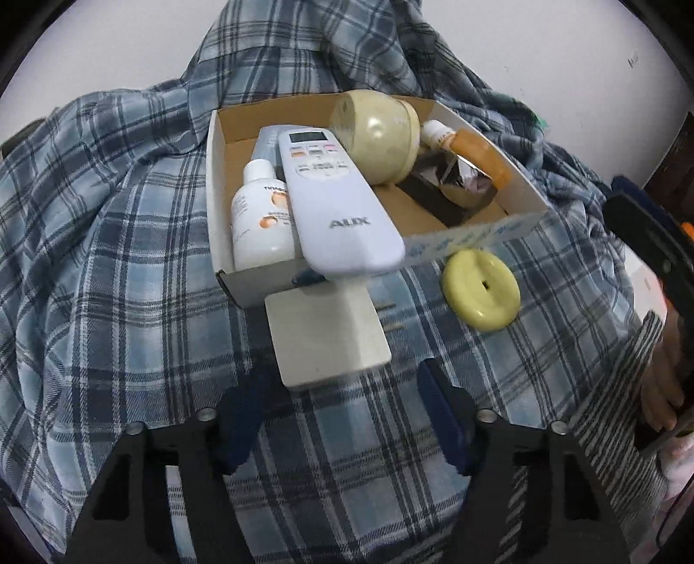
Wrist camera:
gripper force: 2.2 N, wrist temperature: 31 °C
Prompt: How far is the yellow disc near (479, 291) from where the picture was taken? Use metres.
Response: 0.152 m.

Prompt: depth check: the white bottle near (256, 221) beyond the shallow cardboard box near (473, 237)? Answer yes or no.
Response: No.

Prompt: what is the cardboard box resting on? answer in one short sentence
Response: the box is resting on a blue plaid cloth.

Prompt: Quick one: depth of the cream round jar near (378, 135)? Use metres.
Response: 0.143 m.

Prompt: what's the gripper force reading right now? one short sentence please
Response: the gripper force is 2.2 N.

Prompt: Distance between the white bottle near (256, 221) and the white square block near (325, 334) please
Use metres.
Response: 0.061 m.

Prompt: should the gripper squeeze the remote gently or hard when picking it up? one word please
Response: gently

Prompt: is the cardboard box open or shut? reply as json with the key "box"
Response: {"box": "open"}

